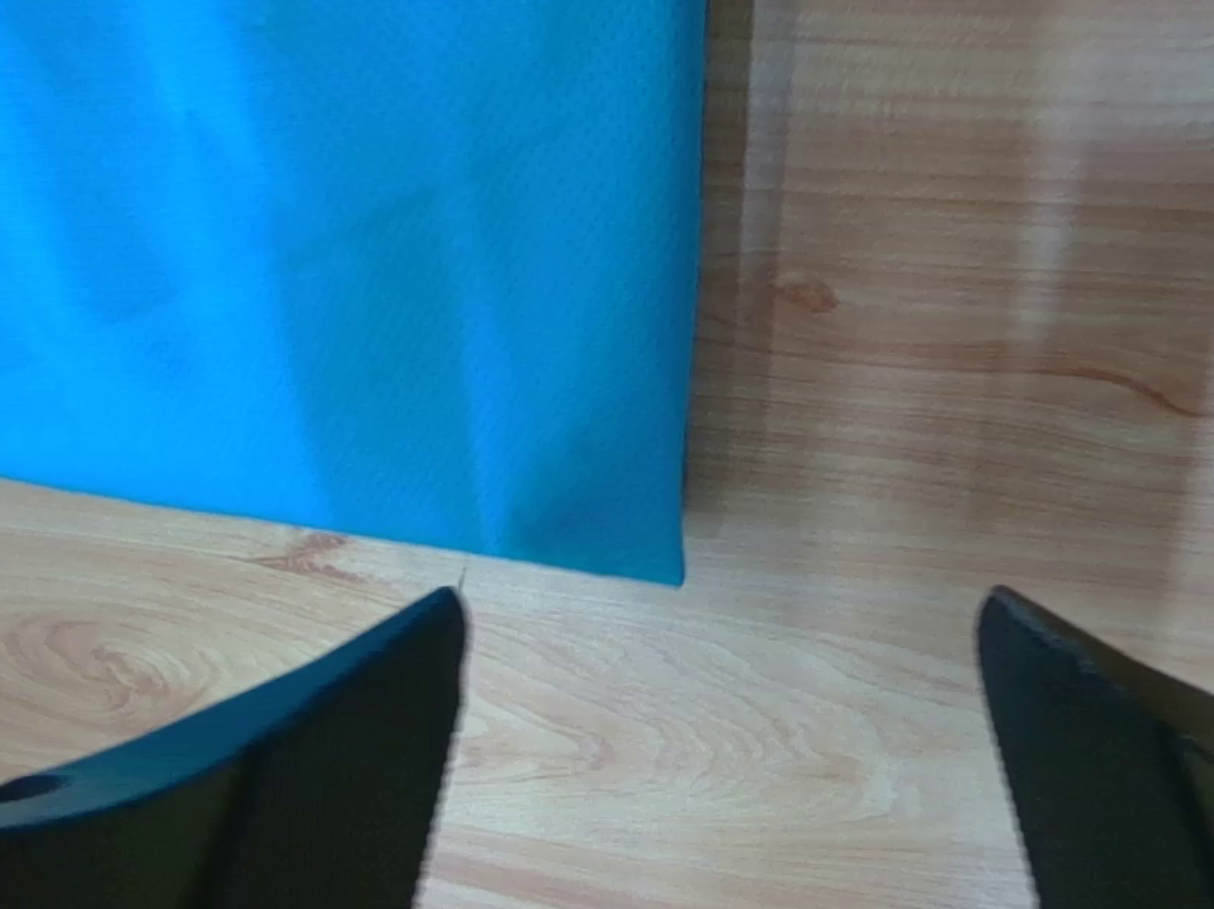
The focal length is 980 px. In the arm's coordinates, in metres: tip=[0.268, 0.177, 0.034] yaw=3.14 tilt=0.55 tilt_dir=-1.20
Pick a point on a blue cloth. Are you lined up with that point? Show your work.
Blue cloth: at (237, 202)
Spot straight below the gripper: (755, 539)
Offset right in the picture ≈ -0.080 m
Offset up in the picture ≈ 0.058 m
Picture right, in the arm's axes = (cos(yaw), sin(yaw)) = (cos(3.14), sin(3.14)) = (-1.000, 0.002)
Picture up, in the arm's axes = (-sin(yaw), cos(yaw)) = (-0.002, -1.000)
Move = offset right × picture right + offset up × picture up = -0.080 × (-1.000, 0.002) + 0.058 × (-0.002, -1.000) = (0.080, -0.058) m
Target = tip + move = (0.268, 0.177) + (0.080, -0.058) = (0.348, 0.119) m
Length of the move = √(0.080² + (-0.058)²) = 0.099 m
Lined up (within 0.02 m)? 0.099 ≥ 0.02, so no
